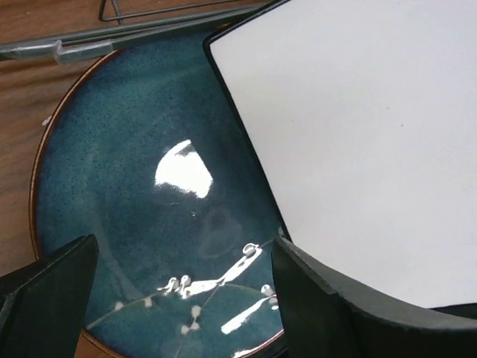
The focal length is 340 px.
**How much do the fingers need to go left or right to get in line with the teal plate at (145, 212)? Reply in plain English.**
27 mm left, approximately.

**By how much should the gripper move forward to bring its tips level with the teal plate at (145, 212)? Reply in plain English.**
About 51 mm.

